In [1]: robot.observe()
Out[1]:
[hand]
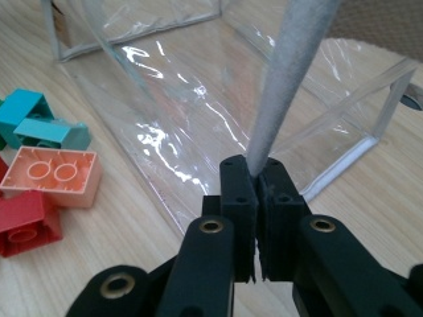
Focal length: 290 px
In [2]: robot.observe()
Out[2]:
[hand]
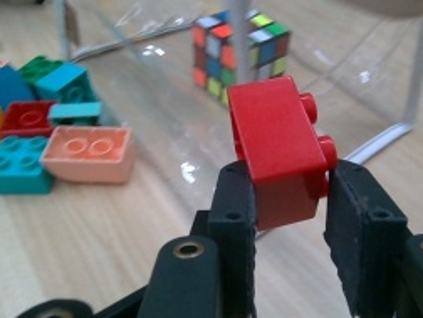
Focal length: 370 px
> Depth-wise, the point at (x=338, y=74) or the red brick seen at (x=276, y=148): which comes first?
the red brick seen at (x=276, y=148)
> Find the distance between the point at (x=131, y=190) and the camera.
roughly 10 inches
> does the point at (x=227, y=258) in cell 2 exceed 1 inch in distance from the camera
yes
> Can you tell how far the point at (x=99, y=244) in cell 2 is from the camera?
roughly 9 inches
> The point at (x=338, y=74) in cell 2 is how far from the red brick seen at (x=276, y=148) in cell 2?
roughly 11 inches
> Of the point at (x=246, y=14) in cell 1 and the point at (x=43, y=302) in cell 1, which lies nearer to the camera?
the point at (x=43, y=302) in cell 1
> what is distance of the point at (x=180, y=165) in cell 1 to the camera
roughly 9 inches
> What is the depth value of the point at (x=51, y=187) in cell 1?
roughly 7 inches
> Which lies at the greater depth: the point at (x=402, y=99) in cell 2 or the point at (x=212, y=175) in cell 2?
the point at (x=402, y=99) in cell 2
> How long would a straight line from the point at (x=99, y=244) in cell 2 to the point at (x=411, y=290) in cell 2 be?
roughly 7 inches
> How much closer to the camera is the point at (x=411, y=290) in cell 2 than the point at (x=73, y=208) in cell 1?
5 inches
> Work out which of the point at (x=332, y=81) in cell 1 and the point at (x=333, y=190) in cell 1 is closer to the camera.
the point at (x=333, y=190) in cell 1
